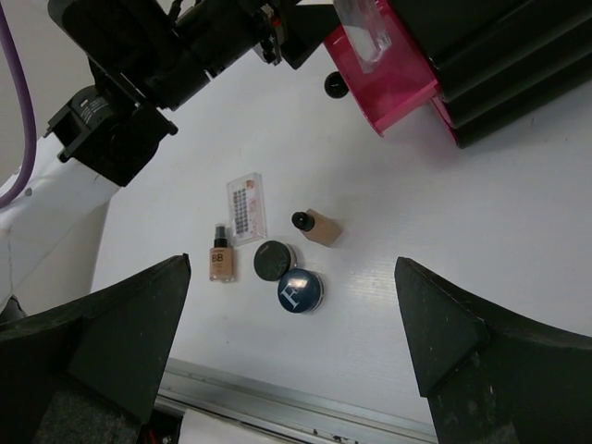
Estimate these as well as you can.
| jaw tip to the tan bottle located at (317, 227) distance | 13.2 inches |
